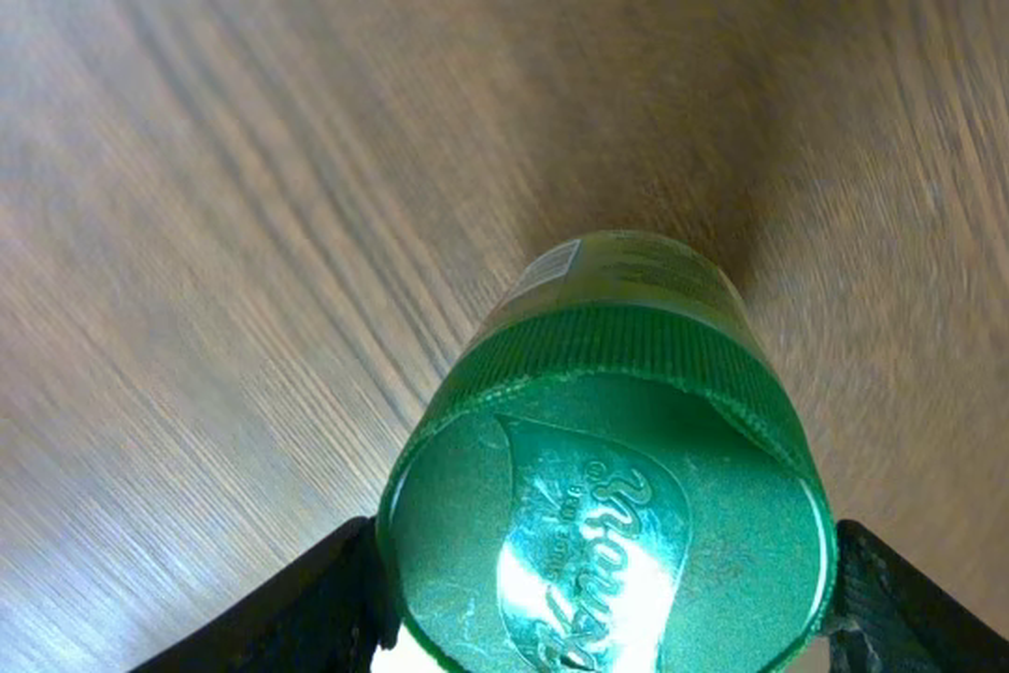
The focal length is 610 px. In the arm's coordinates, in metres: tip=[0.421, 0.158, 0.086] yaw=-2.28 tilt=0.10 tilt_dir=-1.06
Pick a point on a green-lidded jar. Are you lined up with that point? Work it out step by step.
Green-lidded jar: pixel (608, 526)
Where the gripper would land: (591, 557)
Offset right in the image ≈ 0.002 m
Offset up in the image ≈ 0.013 m
Image right, in the arm's axes = (cos(yaw), sin(yaw)) = (cos(-2.28), sin(-2.28)) = (-0.651, -0.759)
Image up, in the arm's axes = (-sin(yaw), cos(yaw)) = (0.759, -0.651)
Move = offset right × image right + offset up × image up = 0.002 × (-0.651, -0.759) + 0.013 × (0.759, -0.651) = (0.009, -0.010) m
New position = tip + move = (0.421, 0.158) + (0.009, -0.010) = (0.430, 0.148) m
Length of the move = √(0.009² + (-0.010)²) = 0.013 m
Lined up (within 0.02 m)? 0.013 < 0.02, so yes
